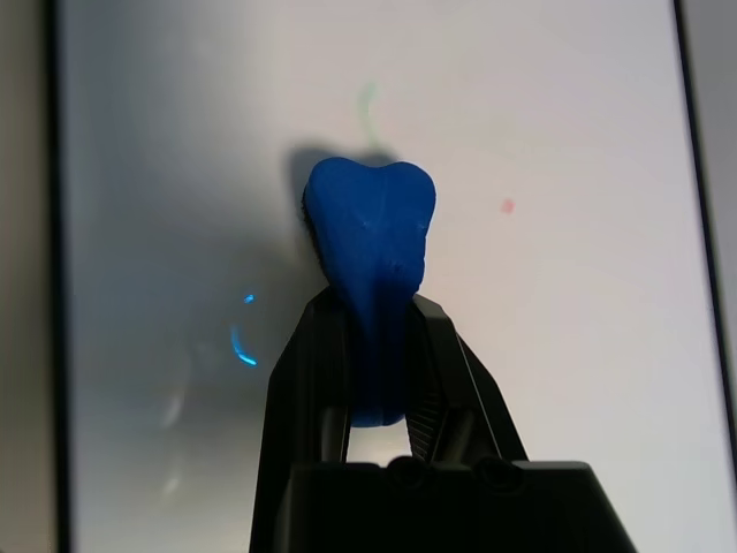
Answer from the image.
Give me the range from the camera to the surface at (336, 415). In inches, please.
3.4in
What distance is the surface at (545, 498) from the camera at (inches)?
2.5in
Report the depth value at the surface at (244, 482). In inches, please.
5.9in
